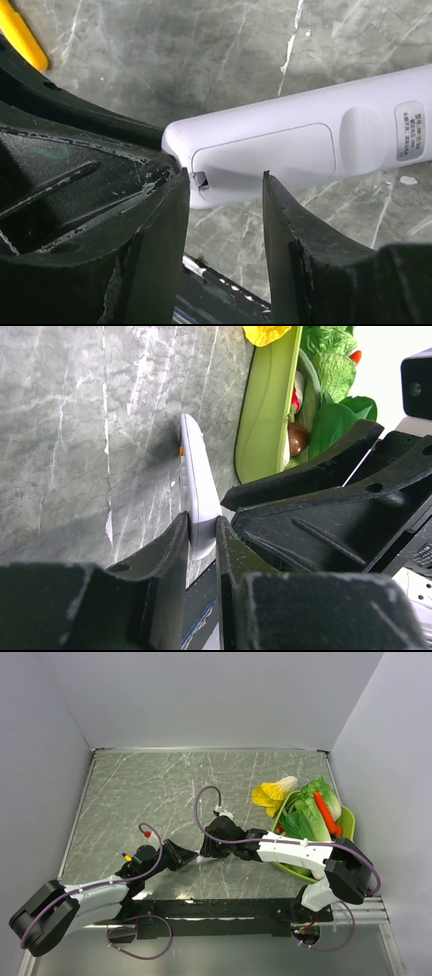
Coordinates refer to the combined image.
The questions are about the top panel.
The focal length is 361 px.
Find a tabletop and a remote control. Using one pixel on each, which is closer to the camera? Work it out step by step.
Tabletop: pixel (212, 2), depth ≈ 22.2 cm
Remote control: pixel (322, 143), depth ≈ 15.0 cm
Compare the depths: 15.0 < 22.2
Closer to the camera: remote control
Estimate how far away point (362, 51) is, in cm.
18.7
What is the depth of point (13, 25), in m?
0.307
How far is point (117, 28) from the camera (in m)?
0.266
